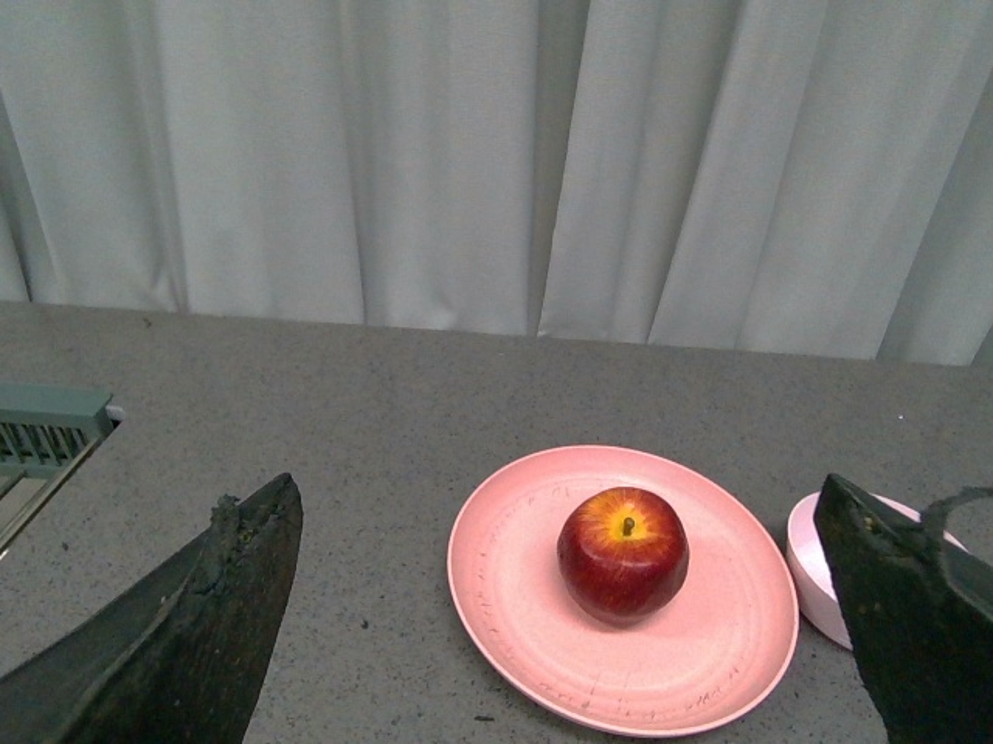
Which half of the photo should I crop off to remove the part of the plate near 685,673, right or left?
right
Which side of the apple is its near side to the gripper, left or right, as the camera sees it?
left
